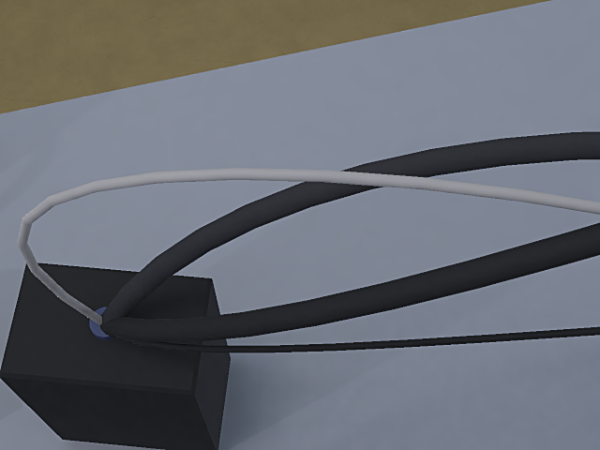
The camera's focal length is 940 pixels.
Q: Depth of the surface at (33,292) from the viewer?
A: 49.1 cm
Q: If I'm looking through this camera, how far away is the surface at (15,283)?
A: 64.7 cm
Q: Tell me how far into the scene the surface at (184,9) sits, measured from the camera.
A: 172.7 cm
